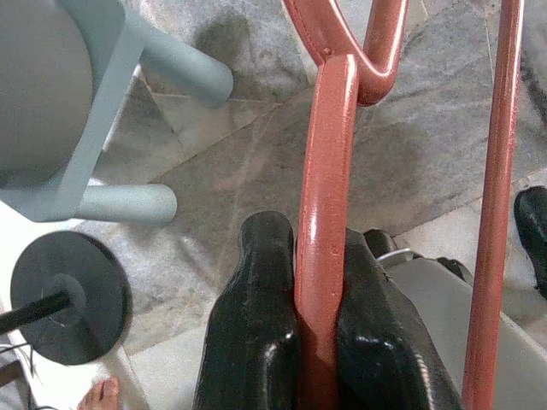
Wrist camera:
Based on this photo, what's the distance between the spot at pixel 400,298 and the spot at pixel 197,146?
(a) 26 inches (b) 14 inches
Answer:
a
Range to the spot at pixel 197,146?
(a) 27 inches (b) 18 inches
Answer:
a
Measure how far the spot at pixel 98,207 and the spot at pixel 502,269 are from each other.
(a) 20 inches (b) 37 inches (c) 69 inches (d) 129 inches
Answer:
a
